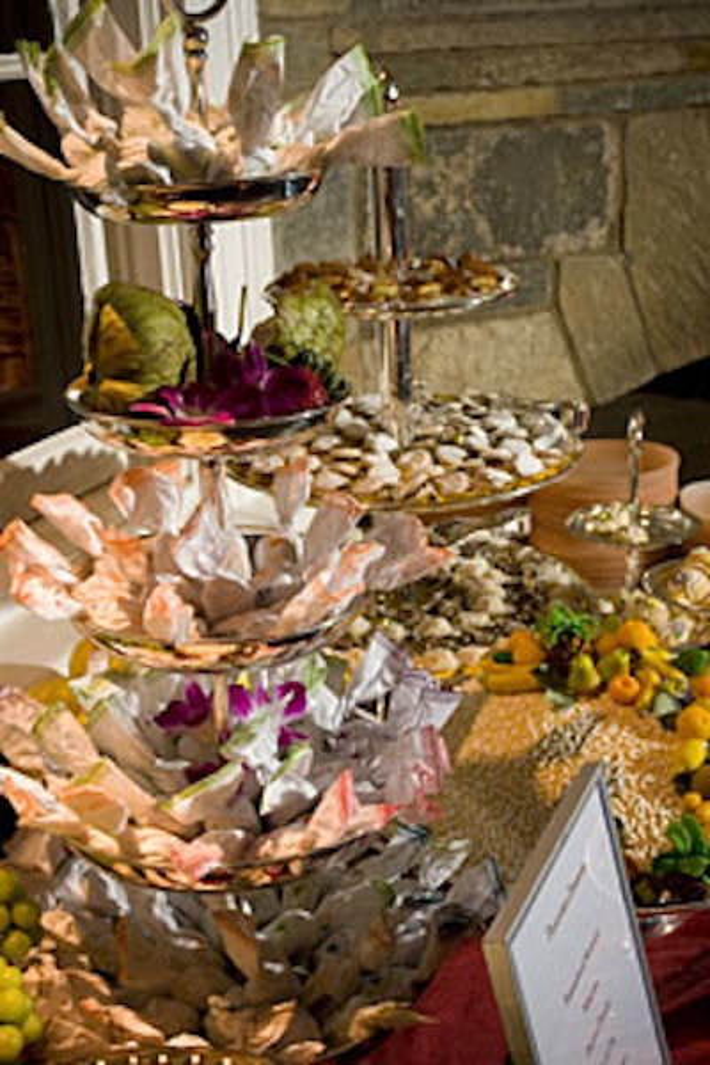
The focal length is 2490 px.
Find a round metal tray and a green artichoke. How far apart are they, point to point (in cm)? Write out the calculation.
Round metal tray: pixel (428, 490), depth ≈ 273.7 cm
Green artichoke: pixel (137, 343), depth ≈ 193.5 cm
Offset across the image ≈ 27.0 cm
Depth offset = 273.7 - 193.5 = 80.2 cm
Distance = sqrt(offset across the image^2 + depth offset^2) = sqrt(27.0^2 + 80.2^2) = 84.6 cm
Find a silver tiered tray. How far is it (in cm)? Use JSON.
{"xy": [435, 453], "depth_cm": 283.9}
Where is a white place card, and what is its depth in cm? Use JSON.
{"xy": [575, 945], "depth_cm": 187.6}
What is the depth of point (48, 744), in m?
1.97
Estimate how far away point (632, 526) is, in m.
2.85
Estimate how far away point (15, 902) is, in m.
2.15
